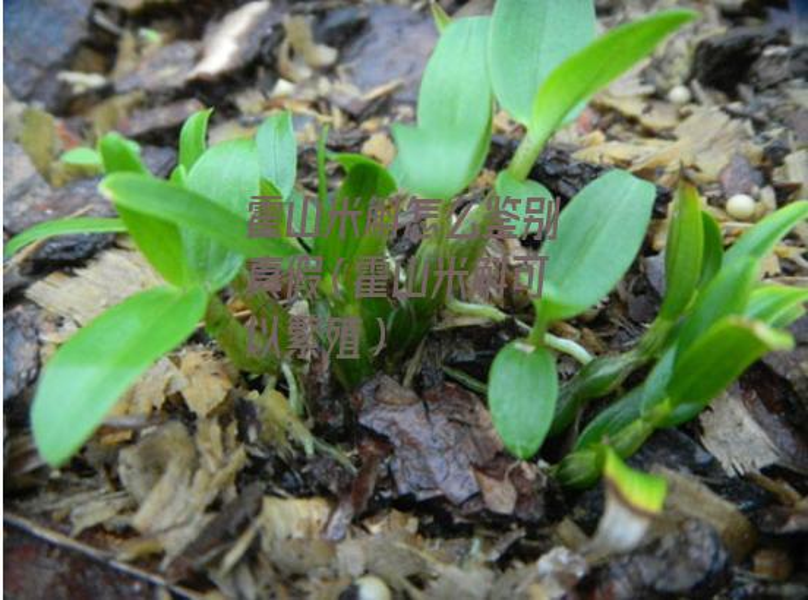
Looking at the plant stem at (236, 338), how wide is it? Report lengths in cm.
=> 0.4
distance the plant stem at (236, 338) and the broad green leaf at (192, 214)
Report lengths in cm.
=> 2.5
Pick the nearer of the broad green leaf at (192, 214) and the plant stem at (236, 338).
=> broad green leaf
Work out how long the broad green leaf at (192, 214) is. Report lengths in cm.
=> 2.1
